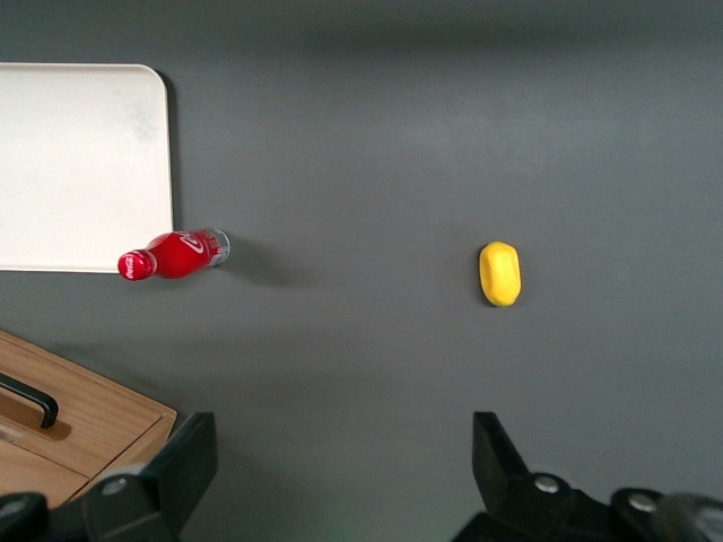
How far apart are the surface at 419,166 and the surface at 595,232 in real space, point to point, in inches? It comes to 9.7 in.
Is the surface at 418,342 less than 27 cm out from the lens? no
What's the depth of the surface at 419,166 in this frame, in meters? The surface at 419,166 sits about 0.559 m away.
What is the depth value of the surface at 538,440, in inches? Approximately 23.8 in.
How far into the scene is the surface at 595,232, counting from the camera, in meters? Approximately 0.565 m.
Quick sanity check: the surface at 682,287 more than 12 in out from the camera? yes
